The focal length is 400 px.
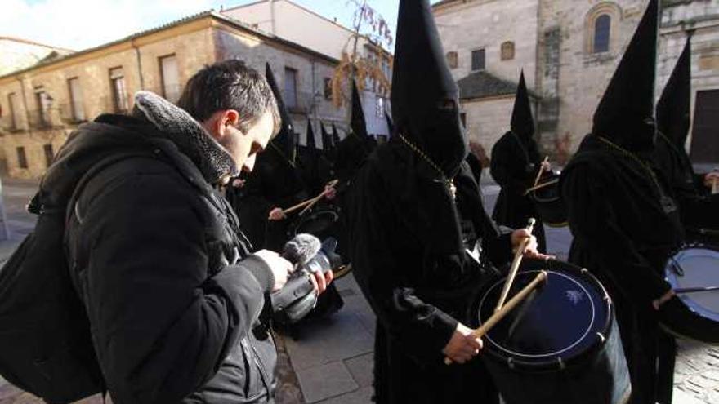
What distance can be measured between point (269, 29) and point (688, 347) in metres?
30.3

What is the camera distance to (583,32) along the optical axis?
2216cm

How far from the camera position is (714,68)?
15523 mm

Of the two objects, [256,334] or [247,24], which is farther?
[247,24]

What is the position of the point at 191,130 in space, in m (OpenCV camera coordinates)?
(-0.52, -0.22, 1.22)

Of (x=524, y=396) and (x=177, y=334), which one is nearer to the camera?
(x=177, y=334)

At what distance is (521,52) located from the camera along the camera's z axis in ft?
79.5

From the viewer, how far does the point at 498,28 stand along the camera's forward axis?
2509 centimetres

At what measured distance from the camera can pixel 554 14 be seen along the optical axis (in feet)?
75.6

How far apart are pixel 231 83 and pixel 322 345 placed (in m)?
3.20

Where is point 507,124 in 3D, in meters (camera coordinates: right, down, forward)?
(8.29, -4.34, 22.31)

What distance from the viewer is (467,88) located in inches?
985

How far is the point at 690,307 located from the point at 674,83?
3.27 m

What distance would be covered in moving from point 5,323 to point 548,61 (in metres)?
27.0

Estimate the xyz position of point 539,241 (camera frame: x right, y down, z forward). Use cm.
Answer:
(245, 53, 543)

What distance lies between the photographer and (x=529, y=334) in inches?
64.8

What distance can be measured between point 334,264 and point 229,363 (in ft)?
1.73

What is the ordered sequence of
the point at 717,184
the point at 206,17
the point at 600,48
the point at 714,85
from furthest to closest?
the point at 600,48
the point at 206,17
the point at 714,85
the point at 717,184

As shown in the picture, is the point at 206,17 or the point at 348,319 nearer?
the point at 348,319

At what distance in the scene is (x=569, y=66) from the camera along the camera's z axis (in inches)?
898

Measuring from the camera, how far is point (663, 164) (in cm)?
343

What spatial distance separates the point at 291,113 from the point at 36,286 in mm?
22455

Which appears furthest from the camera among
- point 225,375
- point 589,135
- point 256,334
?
point 589,135
